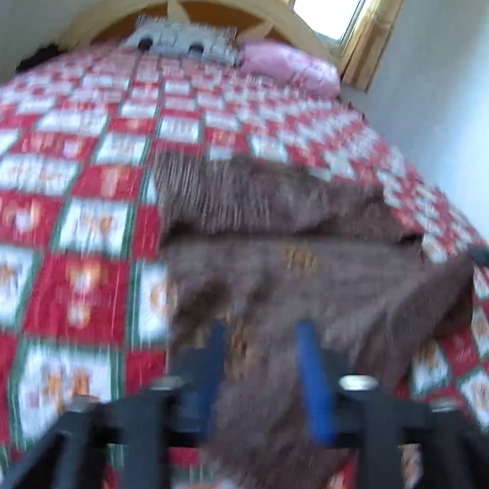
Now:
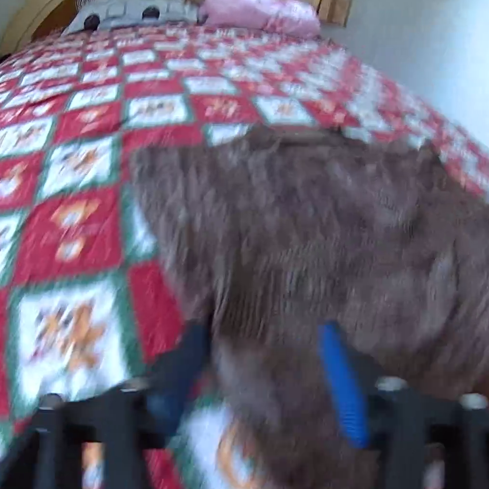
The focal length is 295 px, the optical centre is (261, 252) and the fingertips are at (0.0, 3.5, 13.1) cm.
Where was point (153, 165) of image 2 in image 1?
[167, 161]
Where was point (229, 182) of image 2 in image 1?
[209, 180]
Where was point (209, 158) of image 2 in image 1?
[201, 165]
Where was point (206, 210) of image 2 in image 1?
[189, 189]
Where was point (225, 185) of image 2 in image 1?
[205, 181]
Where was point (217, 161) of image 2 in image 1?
[205, 169]
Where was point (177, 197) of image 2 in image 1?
[176, 179]
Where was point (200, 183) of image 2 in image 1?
[191, 174]
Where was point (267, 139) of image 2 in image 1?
[244, 163]
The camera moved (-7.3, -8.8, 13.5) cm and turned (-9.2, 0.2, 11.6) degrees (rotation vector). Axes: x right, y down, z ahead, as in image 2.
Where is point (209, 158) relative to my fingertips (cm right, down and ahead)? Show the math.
In image 1: (201, 165)
Lens distortion: too large to triangulate
Depth ≈ 25.8 cm
Right of the camera ≈ -4.8 cm
Down from the camera ≈ -8.6 cm
From the fingertips = (right, down, depth) - fingertips = (-4.8, -8.6, 25.8) - (0.0, 3.5, 13.1) = (-4.8, -12.1, 12.7) cm
Would the fingertips close on that exact spot? no
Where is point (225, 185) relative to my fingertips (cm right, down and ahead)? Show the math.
In image 1: (205, 181)
Lens distortion: small
Without the rotation = (205, 181) rotated by (9.2, -0.2, -11.6) degrees = (182, 143)
Parallax in x = 182 - 225 = -43 px
Pixels from centre = 182 - 261 = -79 px
Depth = (focal length × move right - pixels from centre × move ahead) / parallax = (295 × (-7.3) - (-79) × 13.5) / (-43) = (-2153.5 - (-1066.5)) / (-43) = -1087 / (-43) = 25.3 cm
Right of the camera ≈ -3.2 cm
Down from the camera ≈ -5.9 cm
From the fingertips = (right, down, depth) - fingertips = (-3.2, -5.9, 25.3) - (0.0, 3.5, 13.1) = (-3.2, -9.4, 12.2) cm
Would the fingertips close on that exact spot? no
